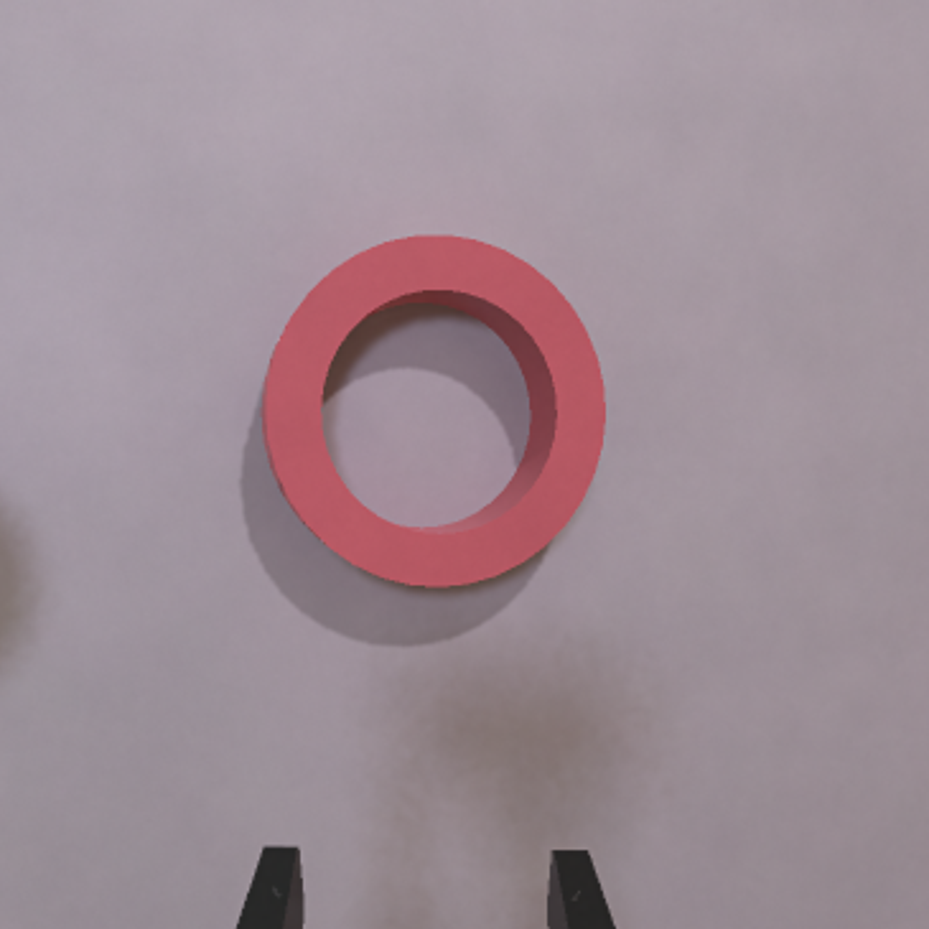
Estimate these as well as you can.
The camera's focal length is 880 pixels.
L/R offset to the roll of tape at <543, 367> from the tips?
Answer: 0.038 metres to the right
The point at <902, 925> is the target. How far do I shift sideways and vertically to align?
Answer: 0.192 metres to the right, 0.190 metres down
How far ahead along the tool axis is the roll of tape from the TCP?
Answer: about 0.179 metres
